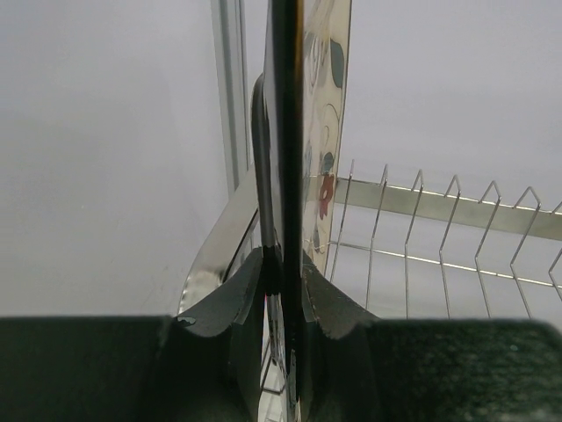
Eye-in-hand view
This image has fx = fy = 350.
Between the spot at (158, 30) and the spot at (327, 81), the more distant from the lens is the spot at (158, 30).
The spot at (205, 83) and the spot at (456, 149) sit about 32 cm from each other.
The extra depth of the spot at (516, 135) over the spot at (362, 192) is 8 cm.
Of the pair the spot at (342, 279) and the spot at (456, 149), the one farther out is the spot at (342, 279).
